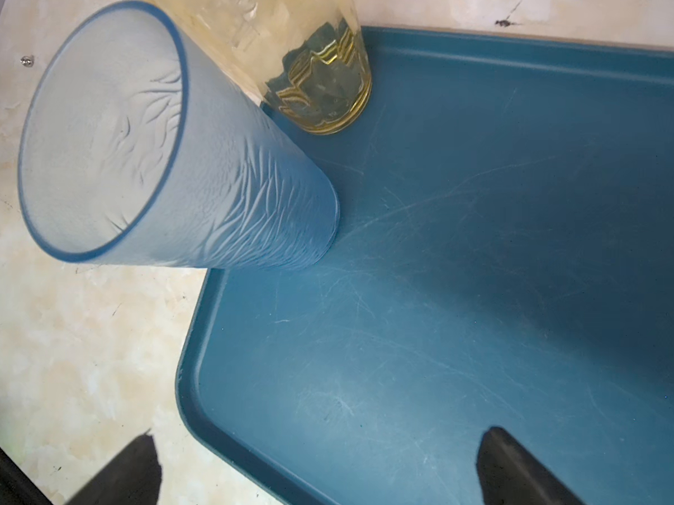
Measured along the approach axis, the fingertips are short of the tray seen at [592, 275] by 9.8 centimetres.
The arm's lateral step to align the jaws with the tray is 13.3 centimetres to the right.
